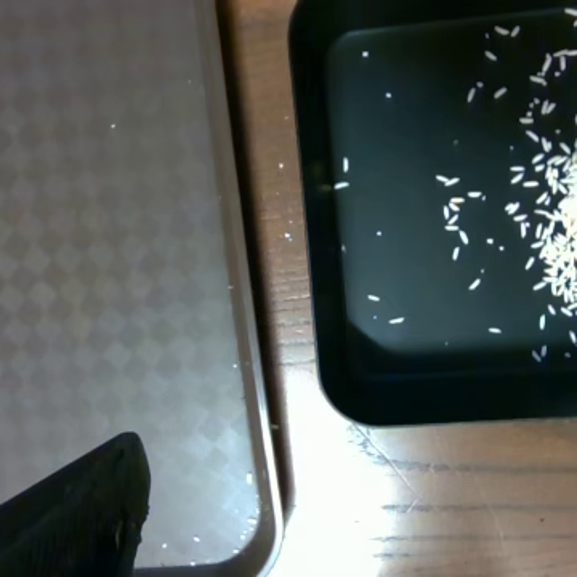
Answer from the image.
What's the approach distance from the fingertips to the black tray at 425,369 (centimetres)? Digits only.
14.8
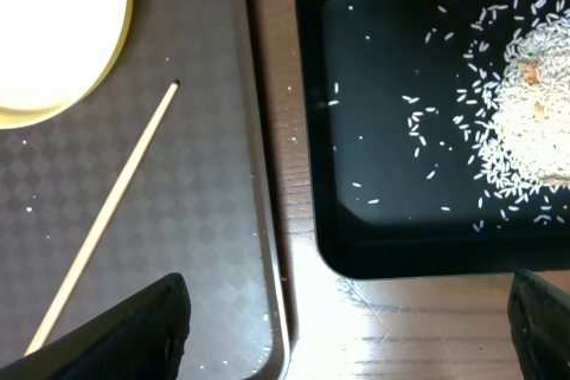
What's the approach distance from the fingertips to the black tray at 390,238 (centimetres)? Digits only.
14.6
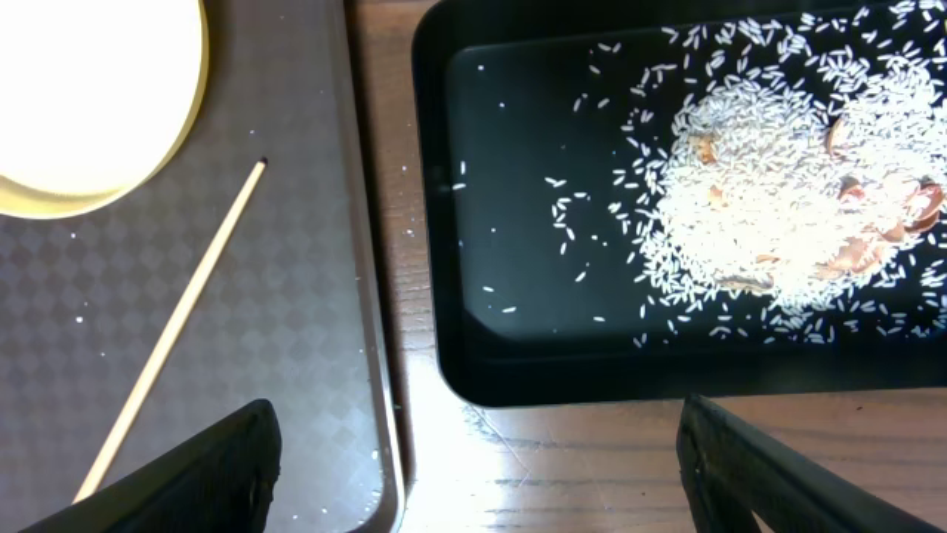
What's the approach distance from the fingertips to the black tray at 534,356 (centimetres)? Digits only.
14.6
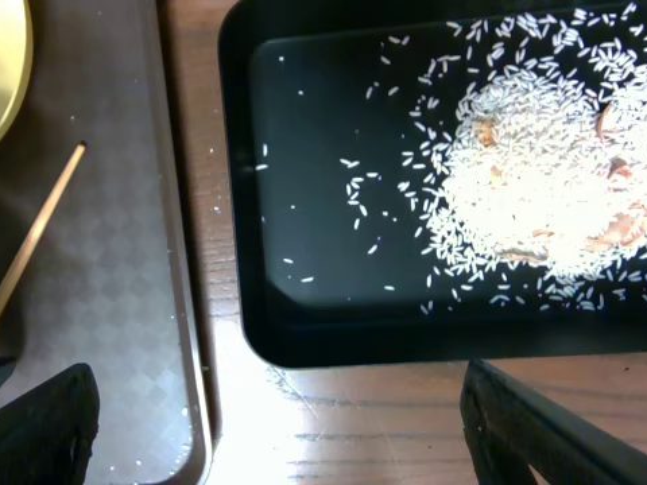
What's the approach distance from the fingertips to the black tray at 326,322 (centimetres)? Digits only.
14.6
